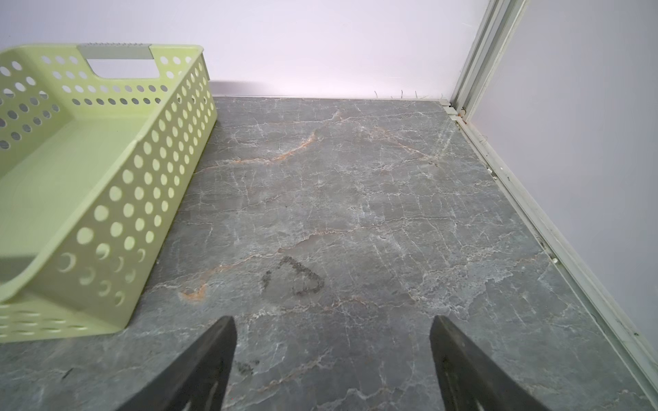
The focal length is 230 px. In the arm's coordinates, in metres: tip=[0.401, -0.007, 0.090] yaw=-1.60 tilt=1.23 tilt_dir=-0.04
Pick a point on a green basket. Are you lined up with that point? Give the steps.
Green basket: at (104, 141)
Where the gripper would land if lowered straight down: (328, 368)
Offset right in the image ≈ -0.276 m
Offset up in the image ≈ 0.215 m
Image right, in the arm's axes = (cos(yaw), sin(yaw)) = (cos(-1.60), sin(-1.60)) = (-0.029, -1.000)
Image up, in the arm's axes = (-sin(yaw), cos(yaw)) = (1.000, -0.029)
Move = offset right × image right + offset up × image up = -0.276 × (-0.029, -1.000) + 0.215 × (1.000, -0.029) = (0.223, 0.270) m
Goal = tip + move = (0.401, -0.007) + (0.223, 0.270) = (0.624, 0.263) m
Distance to move = √(0.223² + 0.270²) = 0.350 m
Lined up (within 0.02 m)? 0.350 ≥ 0.02, so no
